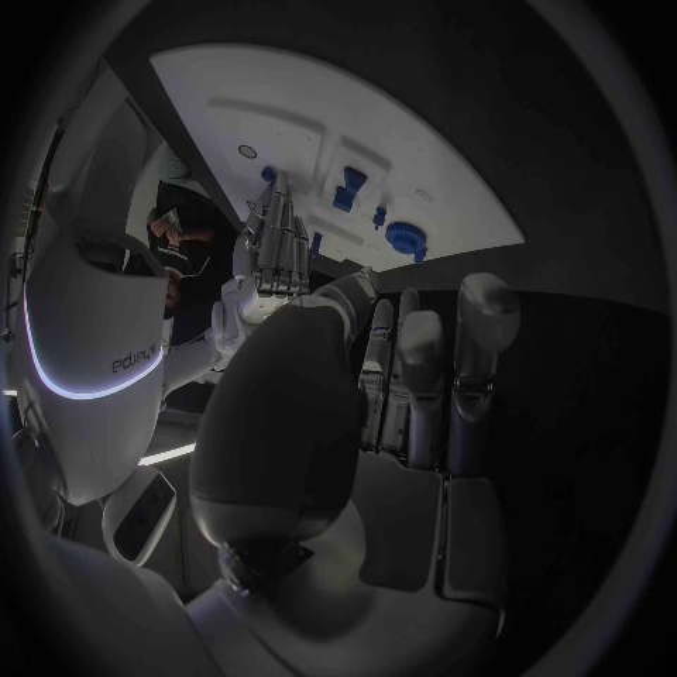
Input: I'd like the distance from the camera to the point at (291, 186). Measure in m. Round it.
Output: 0.22 m.
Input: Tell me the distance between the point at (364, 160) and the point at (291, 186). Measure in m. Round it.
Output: 0.12 m.
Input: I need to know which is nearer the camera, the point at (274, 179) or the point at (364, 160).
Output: The point at (364, 160).
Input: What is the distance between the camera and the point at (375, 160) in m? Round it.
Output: 0.15 m.
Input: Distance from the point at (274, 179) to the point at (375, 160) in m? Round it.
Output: 0.13 m.
